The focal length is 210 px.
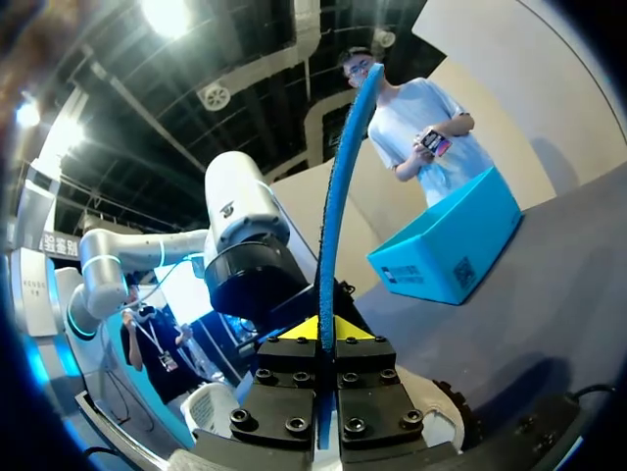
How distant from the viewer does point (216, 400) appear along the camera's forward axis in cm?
10.0

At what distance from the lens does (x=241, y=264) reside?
133 millimetres

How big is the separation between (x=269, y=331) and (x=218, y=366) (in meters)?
2.454

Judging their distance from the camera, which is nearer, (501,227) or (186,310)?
(501,227)

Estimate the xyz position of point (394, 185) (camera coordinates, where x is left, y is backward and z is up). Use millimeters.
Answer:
(-724, -2106, 602)

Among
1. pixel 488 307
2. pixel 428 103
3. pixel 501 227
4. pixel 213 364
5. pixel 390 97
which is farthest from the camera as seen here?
pixel 213 364

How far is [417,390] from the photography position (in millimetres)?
84

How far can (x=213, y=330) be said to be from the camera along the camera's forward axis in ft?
5.501

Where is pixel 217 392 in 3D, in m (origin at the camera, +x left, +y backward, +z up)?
(0.083, -0.108, -0.114)

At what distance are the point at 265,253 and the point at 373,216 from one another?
1991mm

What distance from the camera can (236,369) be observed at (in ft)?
5.362

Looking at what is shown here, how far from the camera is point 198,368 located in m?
1.722

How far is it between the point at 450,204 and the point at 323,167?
1.807m

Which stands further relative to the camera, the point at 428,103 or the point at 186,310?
the point at 186,310

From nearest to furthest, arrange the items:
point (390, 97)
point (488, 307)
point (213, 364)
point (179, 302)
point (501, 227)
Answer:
1. point (488, 307)
2. point (501, 227)
3. point (390, 97)
4. point (179, 302)
5. point (213, 364)

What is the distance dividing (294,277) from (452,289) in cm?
26.8

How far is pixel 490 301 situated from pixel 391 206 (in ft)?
6.391

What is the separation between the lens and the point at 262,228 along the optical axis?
0.217 meters

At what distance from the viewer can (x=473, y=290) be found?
287 mm

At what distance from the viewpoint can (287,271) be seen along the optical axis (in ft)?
0.535

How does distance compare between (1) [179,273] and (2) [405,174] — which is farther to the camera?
(1) [179,273]

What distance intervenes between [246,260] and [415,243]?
274mm

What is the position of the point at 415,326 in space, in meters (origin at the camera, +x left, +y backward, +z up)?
(-0.163, -0.335, -0.157)
